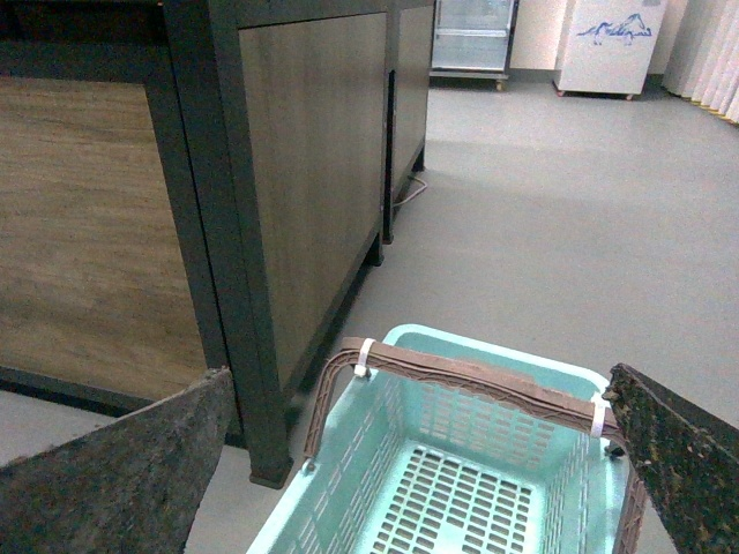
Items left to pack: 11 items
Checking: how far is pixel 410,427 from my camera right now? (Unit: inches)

About 27.1 inches.

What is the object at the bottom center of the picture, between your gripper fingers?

an empty mint-green plastic basket

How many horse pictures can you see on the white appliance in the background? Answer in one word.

One

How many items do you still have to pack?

11 items

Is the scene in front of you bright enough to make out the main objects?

Yes, the lighting is good enough to see the main objects clearly.

